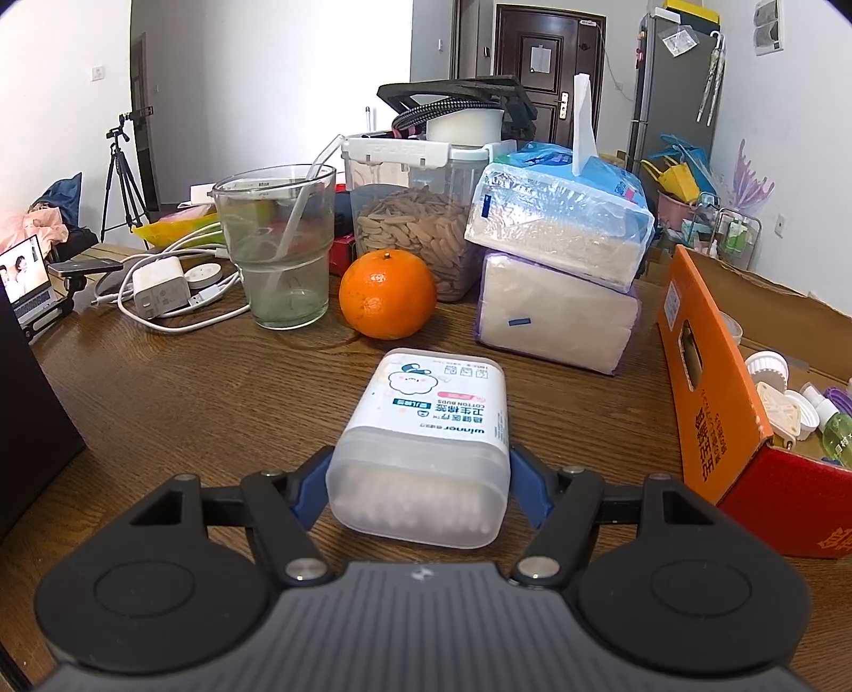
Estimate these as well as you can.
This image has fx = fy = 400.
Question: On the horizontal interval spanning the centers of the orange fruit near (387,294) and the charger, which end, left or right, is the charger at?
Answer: Left

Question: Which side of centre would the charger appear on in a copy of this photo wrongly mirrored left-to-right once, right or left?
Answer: Right

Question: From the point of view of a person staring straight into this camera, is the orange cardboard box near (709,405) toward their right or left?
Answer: Left

